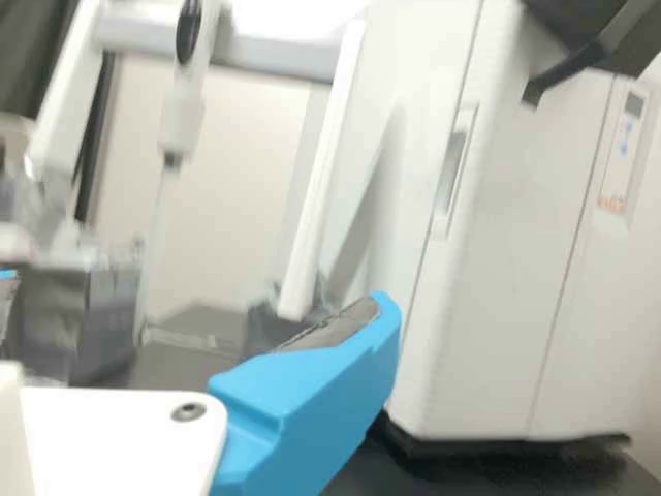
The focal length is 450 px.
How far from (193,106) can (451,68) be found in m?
0.238

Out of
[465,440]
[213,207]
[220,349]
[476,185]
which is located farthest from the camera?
[213,207]

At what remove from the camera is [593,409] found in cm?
45.0

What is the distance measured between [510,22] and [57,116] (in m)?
0.415

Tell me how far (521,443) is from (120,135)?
4.280 ft

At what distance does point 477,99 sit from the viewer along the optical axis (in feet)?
1.190

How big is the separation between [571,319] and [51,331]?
47.6cm

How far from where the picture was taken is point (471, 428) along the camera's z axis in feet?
1.265

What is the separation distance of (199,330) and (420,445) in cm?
43.3

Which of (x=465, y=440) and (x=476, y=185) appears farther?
(x=465, y=440)

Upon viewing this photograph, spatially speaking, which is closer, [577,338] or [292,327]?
[292,327]

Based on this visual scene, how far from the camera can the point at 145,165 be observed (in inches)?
51.94

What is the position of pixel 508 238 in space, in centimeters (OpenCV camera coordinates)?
(14.4, -0.8, 37.4)

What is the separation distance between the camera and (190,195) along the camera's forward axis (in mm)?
1271

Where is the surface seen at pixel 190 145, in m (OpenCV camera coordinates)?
(-0.138, -0.098, 0.433)

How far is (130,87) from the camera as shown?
1.309 m

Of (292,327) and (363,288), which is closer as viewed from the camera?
(292,327)

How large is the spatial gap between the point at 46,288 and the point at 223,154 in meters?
0.898

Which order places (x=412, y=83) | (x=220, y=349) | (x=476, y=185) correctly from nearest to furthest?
(x=476, y=185) < (x=412, y=83) < (x=220, y=349)

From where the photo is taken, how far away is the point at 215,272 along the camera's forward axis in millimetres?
1261

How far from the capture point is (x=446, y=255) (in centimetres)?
36.8

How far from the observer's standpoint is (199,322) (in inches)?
29.25

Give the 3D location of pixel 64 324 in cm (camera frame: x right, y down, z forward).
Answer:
(-24.6, 7.1, 41.5)
